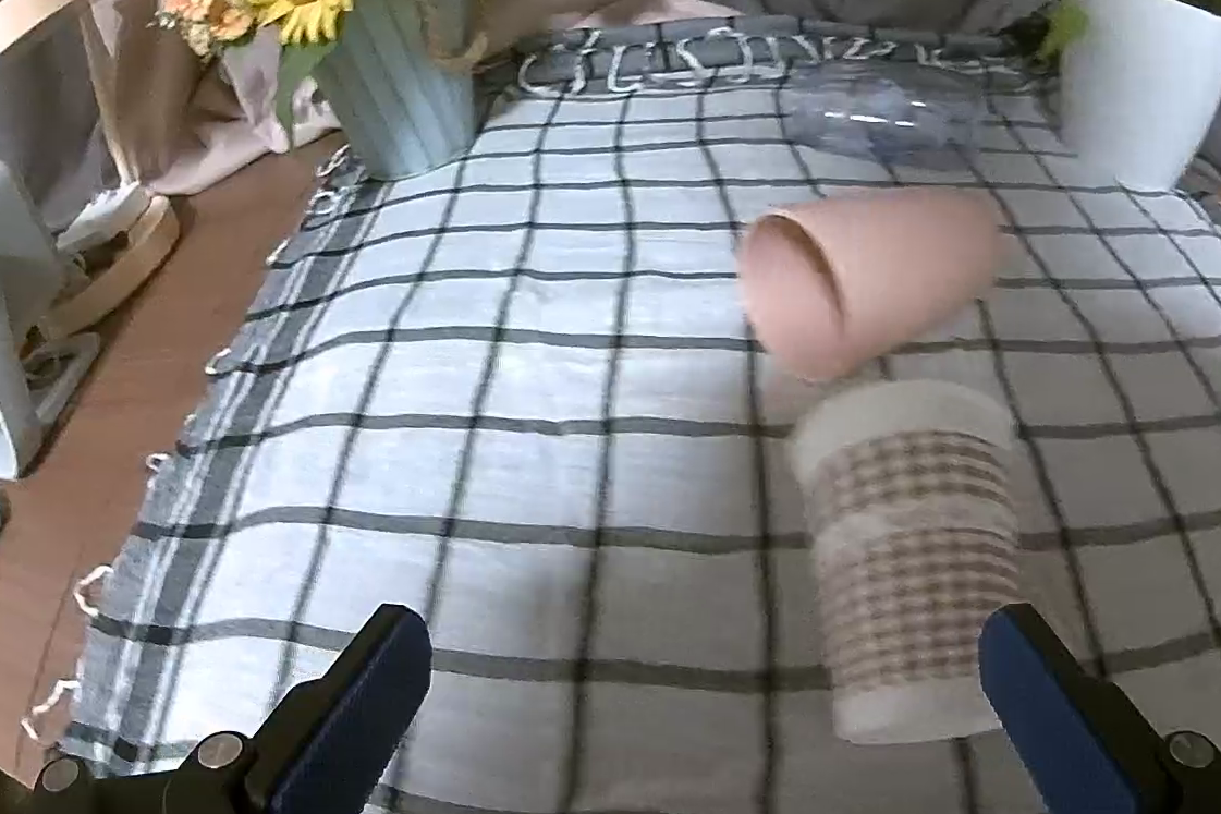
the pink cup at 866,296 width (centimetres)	6.5
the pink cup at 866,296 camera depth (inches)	9.4
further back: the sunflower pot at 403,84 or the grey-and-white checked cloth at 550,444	sunflower pot
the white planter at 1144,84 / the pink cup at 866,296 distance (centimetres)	32.0
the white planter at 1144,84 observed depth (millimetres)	342
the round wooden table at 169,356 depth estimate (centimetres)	33.9
